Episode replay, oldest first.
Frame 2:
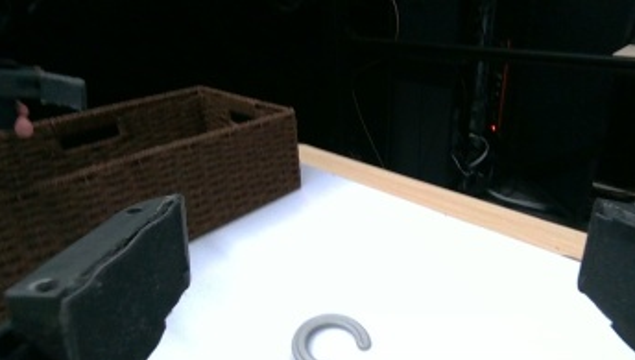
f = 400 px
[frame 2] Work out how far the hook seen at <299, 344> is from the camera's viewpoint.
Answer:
That's 33.9 cm.
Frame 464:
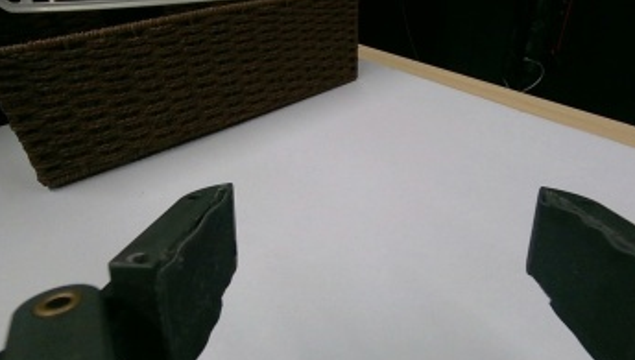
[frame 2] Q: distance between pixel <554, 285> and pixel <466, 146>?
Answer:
The distance is about 148.7 cm.
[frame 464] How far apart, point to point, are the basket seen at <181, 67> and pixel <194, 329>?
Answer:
I get 36.0 cm.
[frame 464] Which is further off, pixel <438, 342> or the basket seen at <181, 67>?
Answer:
The basket seen at <181, 67> is the farther one.
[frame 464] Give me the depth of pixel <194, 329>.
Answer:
7.8 cm.
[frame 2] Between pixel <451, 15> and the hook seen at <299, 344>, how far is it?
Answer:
Around 129.7 cm, point to point.
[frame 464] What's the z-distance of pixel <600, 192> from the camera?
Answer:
32.0 cm.
